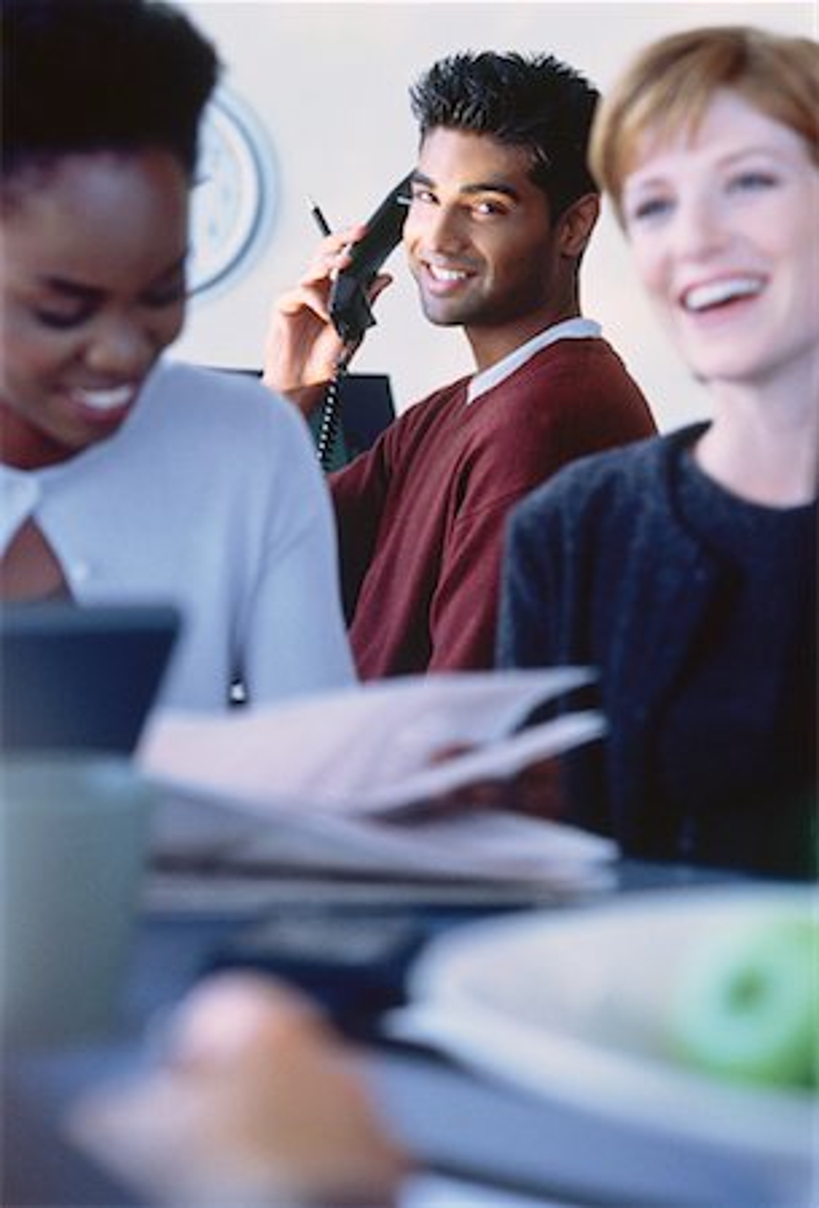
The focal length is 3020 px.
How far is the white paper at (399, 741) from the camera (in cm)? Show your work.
Opposite edges: (156, 779), (597, 715)
Physical span ≈ 16.8 cm
Apparent span = √((597 − 156)² + (779 − 715)²) = 446 px
Distance from the camera = focal length × physical span / apparent span = 3020 × 16.8 / 446 = 113.8 cm
